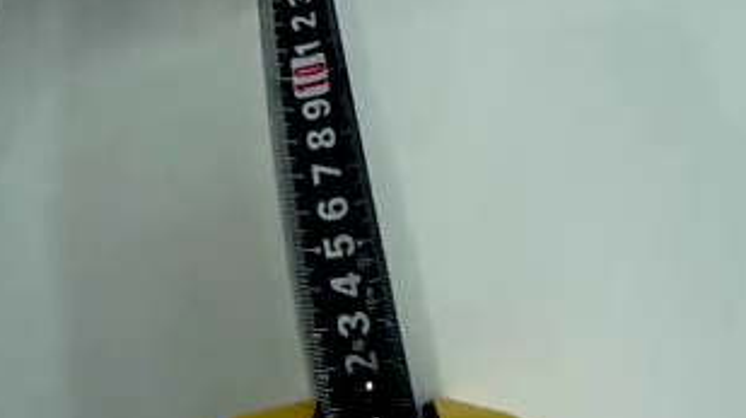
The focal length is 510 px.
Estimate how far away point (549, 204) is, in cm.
14.2
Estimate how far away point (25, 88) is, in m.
0.172
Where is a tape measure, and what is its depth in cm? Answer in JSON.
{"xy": [368, 409], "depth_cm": 11.3}
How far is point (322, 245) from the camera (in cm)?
12.8
